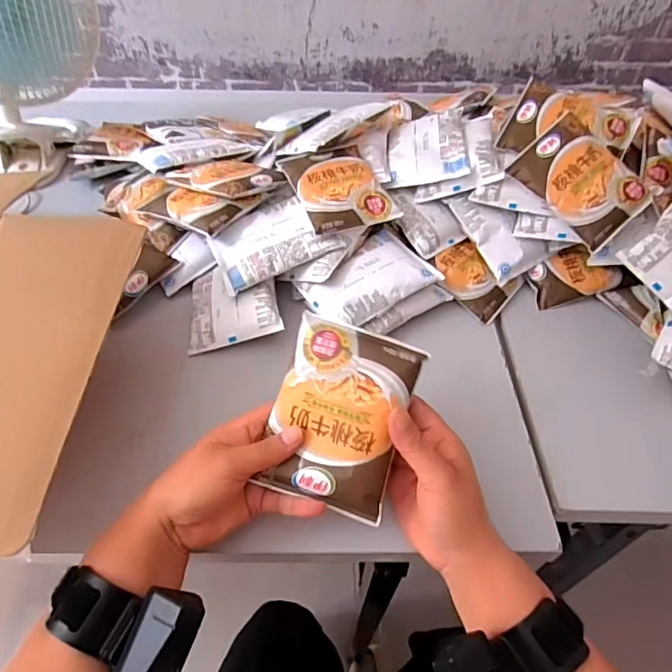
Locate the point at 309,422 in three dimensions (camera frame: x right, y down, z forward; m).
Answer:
(-0.019, 0.063, 0.354)

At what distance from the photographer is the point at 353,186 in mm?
525

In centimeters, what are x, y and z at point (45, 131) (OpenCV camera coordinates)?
(-41.6, -29.4, 69.6)

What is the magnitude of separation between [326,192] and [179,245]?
0.597 ft

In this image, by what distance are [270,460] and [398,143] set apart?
0.423 meters

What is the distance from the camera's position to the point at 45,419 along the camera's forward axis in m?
0.308

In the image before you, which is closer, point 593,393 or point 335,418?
point 335,418

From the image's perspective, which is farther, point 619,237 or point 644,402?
point 619,237

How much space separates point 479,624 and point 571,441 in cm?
19.8

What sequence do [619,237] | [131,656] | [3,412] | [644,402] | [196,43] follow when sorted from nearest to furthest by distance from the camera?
[131,656] → [3,412] → [644,402] → [619,237] → [196,43]

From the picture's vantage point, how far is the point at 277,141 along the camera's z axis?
0.609m

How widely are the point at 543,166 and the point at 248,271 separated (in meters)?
0.333

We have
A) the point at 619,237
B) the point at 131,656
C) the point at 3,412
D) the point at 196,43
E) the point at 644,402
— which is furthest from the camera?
the point at 196,43

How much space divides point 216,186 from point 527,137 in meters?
0.349

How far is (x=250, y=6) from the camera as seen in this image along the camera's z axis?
94.8 centimetres

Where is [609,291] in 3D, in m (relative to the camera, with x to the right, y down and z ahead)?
(0.312, -0.050, 0.553)

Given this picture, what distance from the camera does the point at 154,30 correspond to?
3.211 ft

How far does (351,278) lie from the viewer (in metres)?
0.501

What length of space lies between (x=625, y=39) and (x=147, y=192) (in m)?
1.066

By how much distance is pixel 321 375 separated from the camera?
0.355 meters

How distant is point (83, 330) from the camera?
0.361 m

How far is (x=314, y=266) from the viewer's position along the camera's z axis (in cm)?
50.1

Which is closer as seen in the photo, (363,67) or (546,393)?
(546,393)
